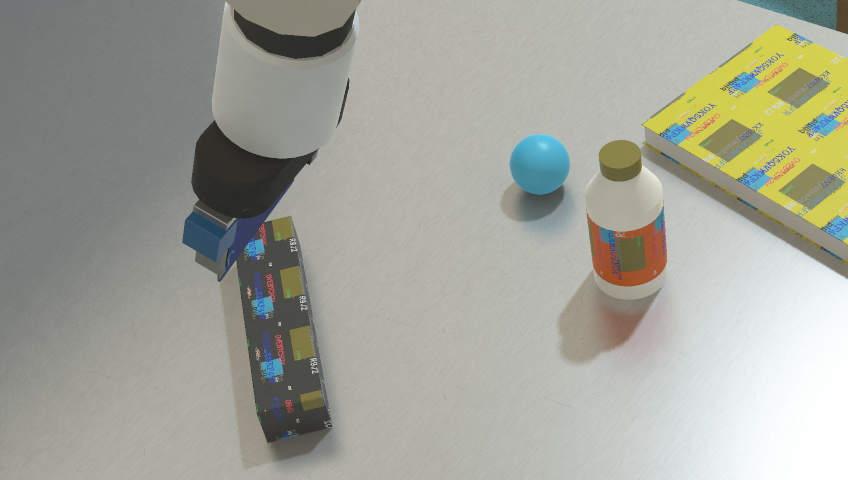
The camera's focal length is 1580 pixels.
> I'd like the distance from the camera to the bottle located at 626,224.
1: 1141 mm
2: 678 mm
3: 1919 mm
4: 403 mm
1
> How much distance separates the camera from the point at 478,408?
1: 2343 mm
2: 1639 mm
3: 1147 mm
3
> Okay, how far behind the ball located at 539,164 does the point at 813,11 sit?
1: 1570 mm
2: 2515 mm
1
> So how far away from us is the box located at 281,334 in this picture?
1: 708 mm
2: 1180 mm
2
